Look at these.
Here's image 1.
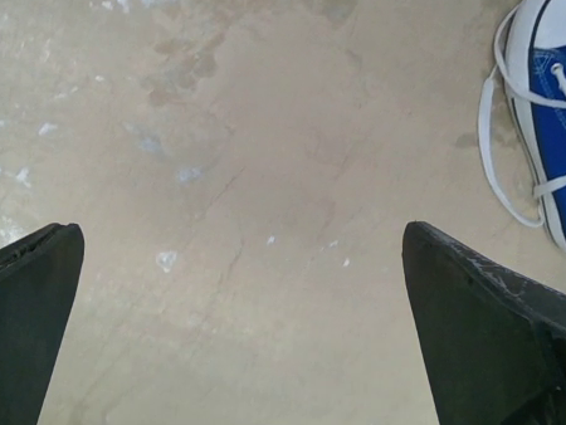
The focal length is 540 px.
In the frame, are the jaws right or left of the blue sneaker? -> left
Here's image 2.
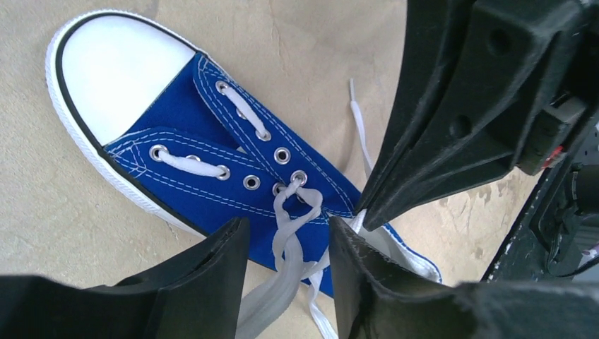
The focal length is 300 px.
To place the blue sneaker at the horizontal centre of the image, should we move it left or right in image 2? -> right
